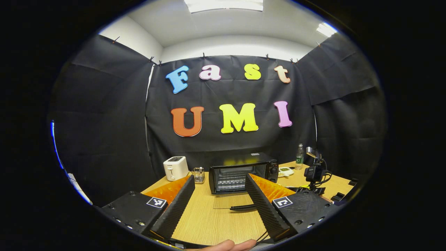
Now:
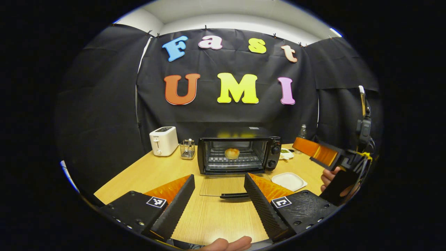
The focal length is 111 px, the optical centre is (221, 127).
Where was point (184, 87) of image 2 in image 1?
[190, 120]
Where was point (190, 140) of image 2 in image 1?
[201, 168]
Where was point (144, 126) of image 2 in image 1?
[155, 155]
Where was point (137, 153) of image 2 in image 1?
[151, 179]
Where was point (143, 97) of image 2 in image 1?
[153, 128]
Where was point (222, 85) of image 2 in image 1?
[224, 116]
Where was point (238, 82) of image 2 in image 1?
[238, 112]
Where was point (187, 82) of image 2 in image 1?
[193, 114]
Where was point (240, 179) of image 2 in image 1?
[246, 196]
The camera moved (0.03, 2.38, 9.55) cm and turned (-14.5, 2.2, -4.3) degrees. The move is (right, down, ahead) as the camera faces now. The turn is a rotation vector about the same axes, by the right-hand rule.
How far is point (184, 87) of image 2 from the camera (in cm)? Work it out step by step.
Same point in image 1: (190, 120)
Lens distortion: too large to triangulate
Estimated depth: about 76.9 cm
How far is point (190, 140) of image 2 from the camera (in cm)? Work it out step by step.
Same point in image 1: (201, 168)
Lens distortion: too large to triangulate
Estimated depth: about 57.6 cm
